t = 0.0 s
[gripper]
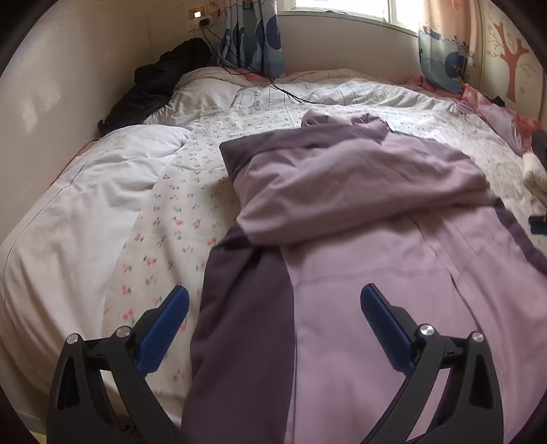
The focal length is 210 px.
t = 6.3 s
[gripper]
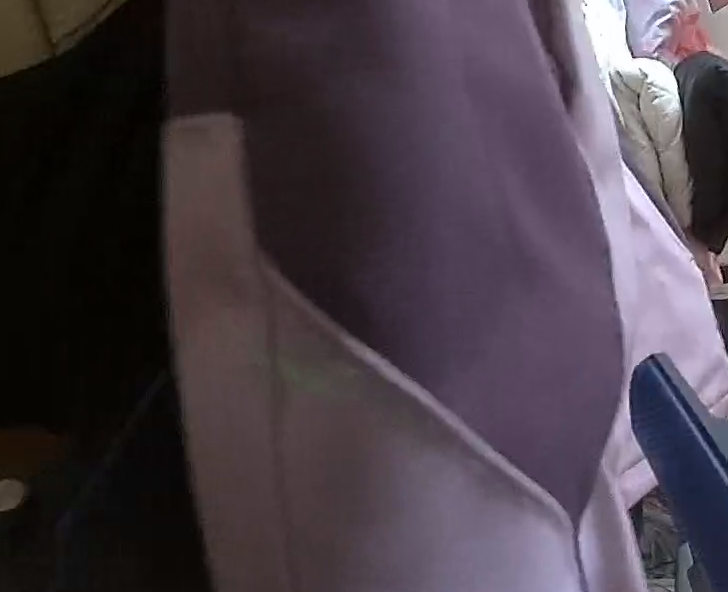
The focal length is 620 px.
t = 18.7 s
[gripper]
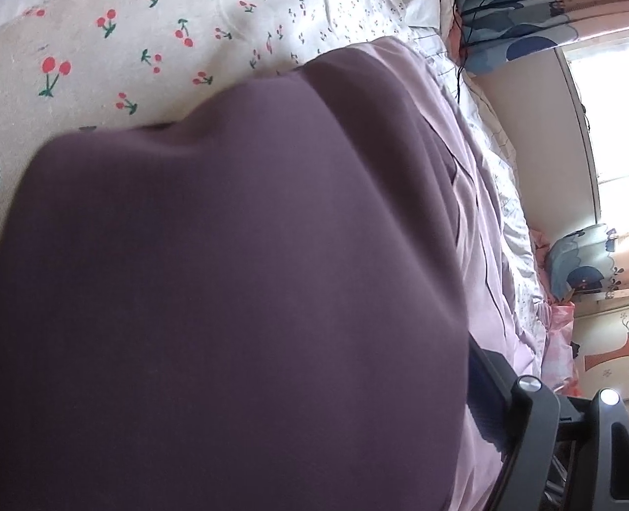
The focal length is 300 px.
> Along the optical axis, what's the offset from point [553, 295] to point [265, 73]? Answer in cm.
My estimate is -91.6 centimeters.
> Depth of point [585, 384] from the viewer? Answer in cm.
It's roughly 106.8 centimeters from the lens.
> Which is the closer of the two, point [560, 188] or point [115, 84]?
The nearer one is point [115, 84].
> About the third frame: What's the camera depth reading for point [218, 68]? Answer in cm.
13.7 centimeters from the camera.
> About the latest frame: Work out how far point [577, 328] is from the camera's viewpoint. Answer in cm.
It's about 131.5 centimeters away.
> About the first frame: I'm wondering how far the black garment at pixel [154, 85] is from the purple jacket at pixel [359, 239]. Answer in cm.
I'd say 78.8 centimeters.
